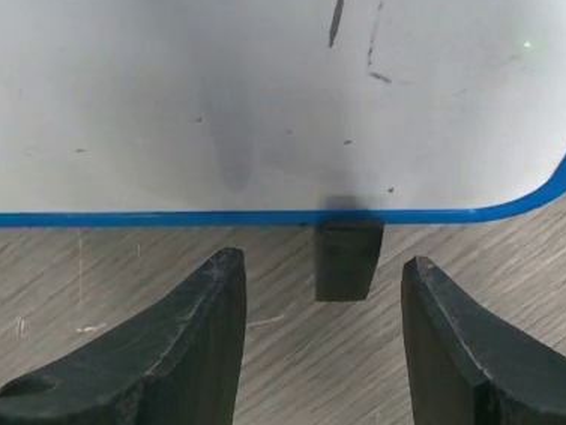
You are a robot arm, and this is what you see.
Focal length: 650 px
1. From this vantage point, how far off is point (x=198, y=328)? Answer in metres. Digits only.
0.101
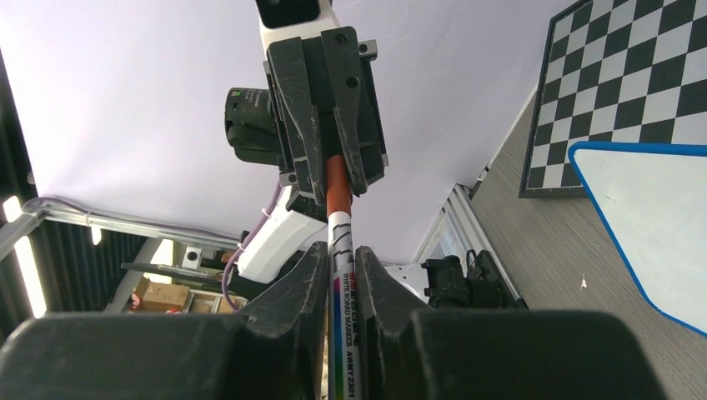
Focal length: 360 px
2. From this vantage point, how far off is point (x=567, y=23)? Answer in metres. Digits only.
0.571
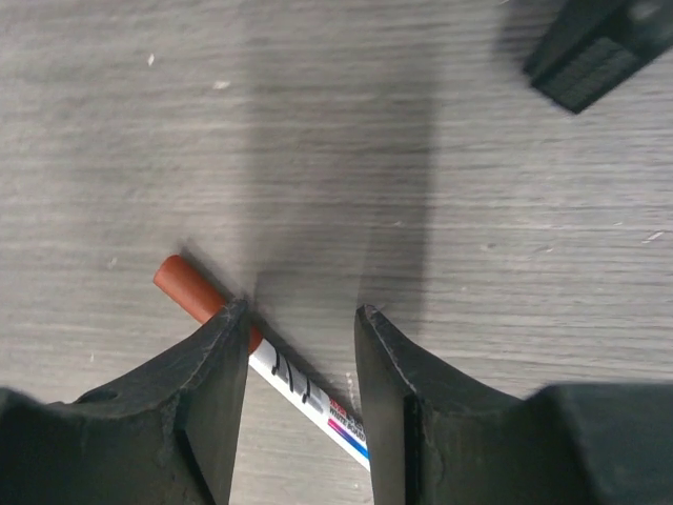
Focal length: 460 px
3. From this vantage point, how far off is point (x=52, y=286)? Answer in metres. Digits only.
0.166
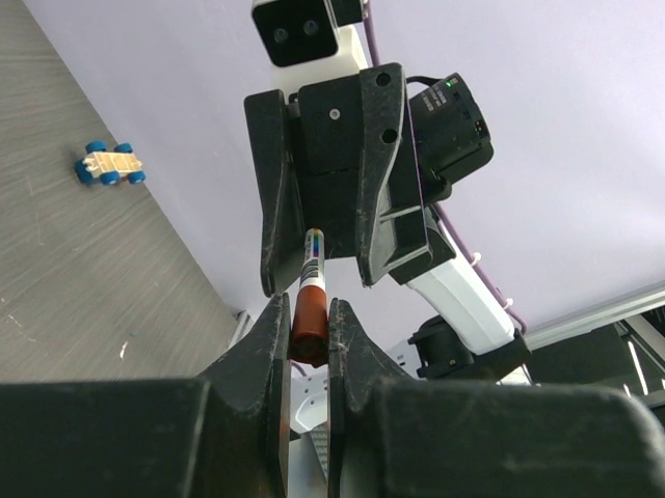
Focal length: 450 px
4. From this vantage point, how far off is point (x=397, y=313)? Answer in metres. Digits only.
0.916
